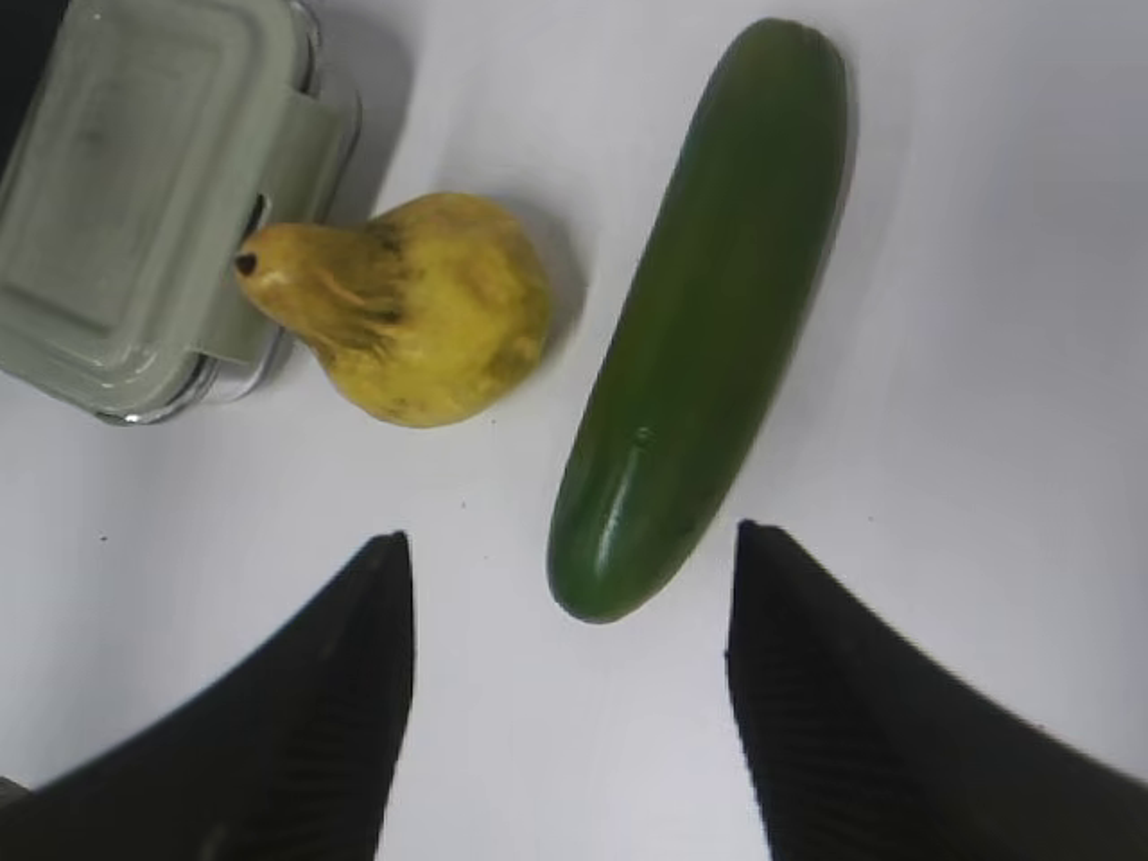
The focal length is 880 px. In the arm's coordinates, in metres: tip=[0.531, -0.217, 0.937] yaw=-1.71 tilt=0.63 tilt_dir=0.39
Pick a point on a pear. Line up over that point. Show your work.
Pear: pixel (420, 305)
Going straight down, the gripper lands at: (734, 533)
Error right in the image ≈ -0.074 m
Error up in the image ≈ 0.063 m
Image right, in the arm's axes = (cos(yaw), sin(yaw)) = (cos(-1.71), sin(-1.71)) = (-0.139, -0.990)
Image up, in the arm's axes = (-sin(yaw), cos(yaw)) = (0.990, -0.139)
Move = error right · image right + error up · image up = -0.074 · (-0.139, -0.990) + 0.063 · (0.990, -0.139) = (0.073, 0.065) m
Target = tip + move = (0.531, -0.217) + (0.073, 0.065) = (0.604, -0.152) m
Distance to move = √(0.073² + 0.065²) = 0.098 m
Lined up to begin with (within 0.02 m)? 0.098 ≥ 0.02, so no
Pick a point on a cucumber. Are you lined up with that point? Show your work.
Cucumber: pixel (691, 372)
Going straight down, the gripper lands at: (734, 533)
Error right in the image ≈ -0.004 m
Error up in the image ≈ 0.045 m
Image right, in the arm's axes = (cos(yaw), sin(yaw)) = (cos(-1.71), sin(-1.71)) = (-0.139, -0.990)
Image up, in the arm's axes = (-sin(yaw), cos(yaw)) = (0.990, -0.139)
Move = error right · image right + error up · image up = -0.004 · (-0.139, -0.990) + 0.045 · (0.990, -0.139) = (0.045, -0.002) m
Target = tip + move = (0.531, -0.217) + (0.045, -0.002) = (0.576, -0.219) m
Distance to move = √(0.045² + (-0.002)²) = 0.045 m
Lined up (within 0.02 m)? 0.045 ≥ 0.02, so no
